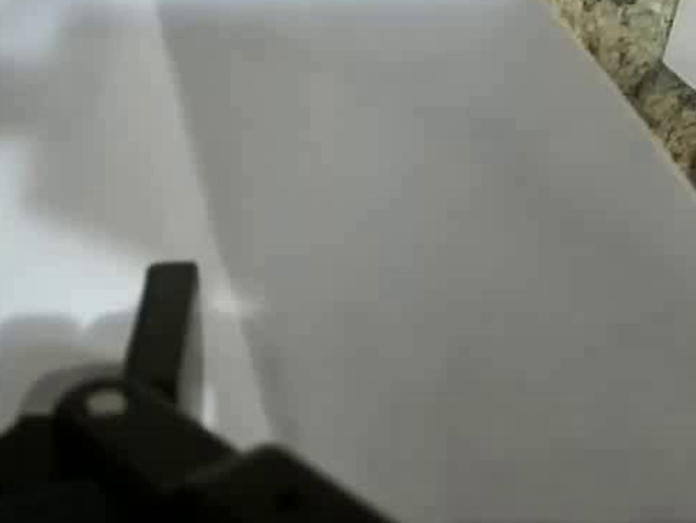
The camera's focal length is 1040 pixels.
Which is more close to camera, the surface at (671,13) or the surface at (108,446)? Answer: The surface at (108,446)
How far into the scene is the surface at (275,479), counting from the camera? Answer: Approx. 3.8 inches
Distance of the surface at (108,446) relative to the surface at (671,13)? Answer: Approx. 18.0 inches
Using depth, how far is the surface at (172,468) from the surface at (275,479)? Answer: Approx. 0.5 inches
